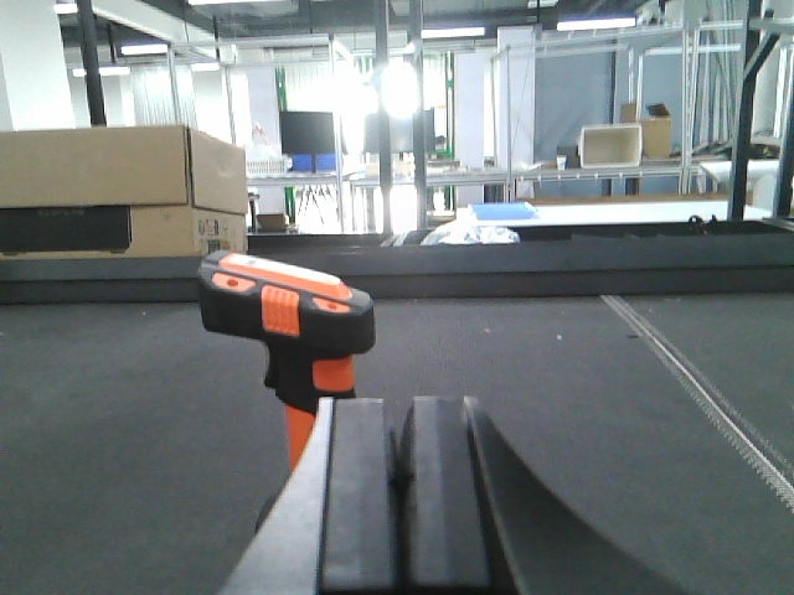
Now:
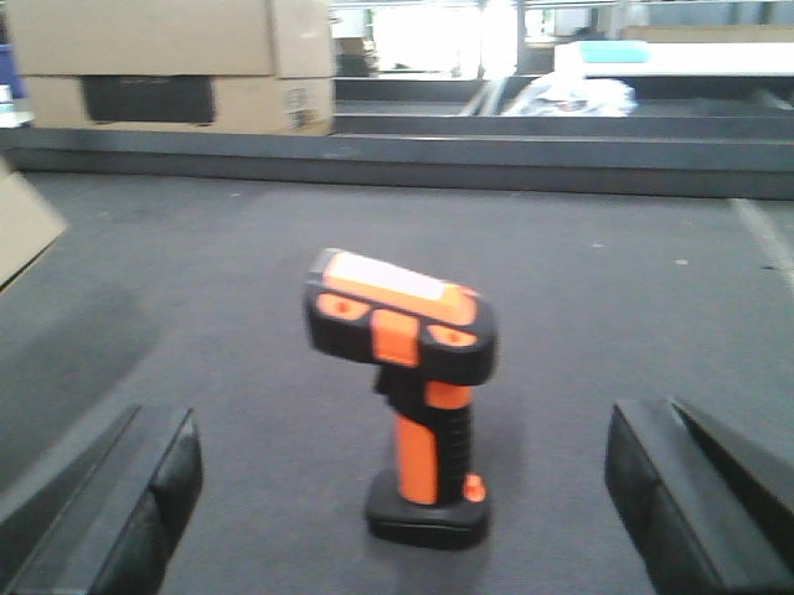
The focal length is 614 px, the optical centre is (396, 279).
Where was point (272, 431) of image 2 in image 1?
[164, 485]
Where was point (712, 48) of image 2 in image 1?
[587, 207]
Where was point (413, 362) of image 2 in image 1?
[297, 332]
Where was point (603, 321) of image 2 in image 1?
[492, 381]
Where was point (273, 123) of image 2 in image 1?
[187, 248]
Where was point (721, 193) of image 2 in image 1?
[592, 291]
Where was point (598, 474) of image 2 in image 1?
hidden
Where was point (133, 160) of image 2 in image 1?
[41, 289]
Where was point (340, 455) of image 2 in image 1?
[234, 497]
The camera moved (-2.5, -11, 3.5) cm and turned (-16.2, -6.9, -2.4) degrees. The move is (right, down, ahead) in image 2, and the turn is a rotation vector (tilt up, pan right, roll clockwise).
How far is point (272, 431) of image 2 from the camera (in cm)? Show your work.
Match in image 1: (164, 485)
Lens distortion: small
Corrected for the turn = (164, 485) rotated by (16.2, 6.9, 2.4) degrees = (250, 293)
Parallax in y = 293 - 431 = -138 px
Pixels from centre = 293 - 279 = 14 px
Depth = (focal length * move down - pixels from centre * move ahead) / parallax = (614 * (-11) - 14 * 3.5) / (-138) = (-6754 - 49) / (-138) = -6803 / (-138) = 49.3 cm
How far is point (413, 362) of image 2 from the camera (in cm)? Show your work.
Match in image 1: (297, 332)
Lens distortion: small
Corrected for the turn = (297, 332) rotated by (16.2, 6.9, 2.4) degrees = (373, 154)
Parallax in y = 154 - 362 = -208 px
Pixels from centre = 154 - 279 = -125 px
Depth = (focal length * move down - pixels from centre * move ahead) / parallax = (614 * (-11) - (-125) * 3.5) / (-208) = (-6754 - (-437.5)) / (-208) = -6316.5 / (-208) = 30.4 cm
